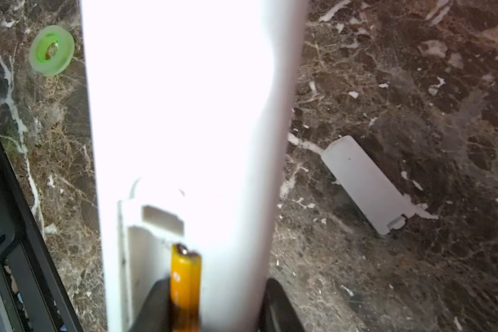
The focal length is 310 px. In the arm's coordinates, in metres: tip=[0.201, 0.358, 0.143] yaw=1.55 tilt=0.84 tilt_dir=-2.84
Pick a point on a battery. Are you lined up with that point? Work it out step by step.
Battery: pixel (185, 281)
Where the gripper would land if it went straight down: (210, 297)
Offset right in the image ≈ 0.003 m
Offset up in the image ≈ 0.008 m
Image right, in the arm's axes = (cos(yaw), sin(yaw)) = (cos(1.55), sin(1.55)) = (0.021, 1.000)
Image up, in the arm's axes = (-sin(yaw), cos(yaw)) = (-1.000, 0.021)
Move = offset right * image right + offset up * image up = 0.003 * (0.021, 1.000) + 0.008 * (-1.000, 0.021) = (-0.008, 0.003) m
Target = tip + move = (0.201, 0.358) + (-0.008, 0.003) = (0.193, 0.361) m
Distance to move = sqrt((-0.008)^2 + 0.003^2) = 0.009 m
Lined up (within 0.02 m)? 0.009 < 0.02, so yes
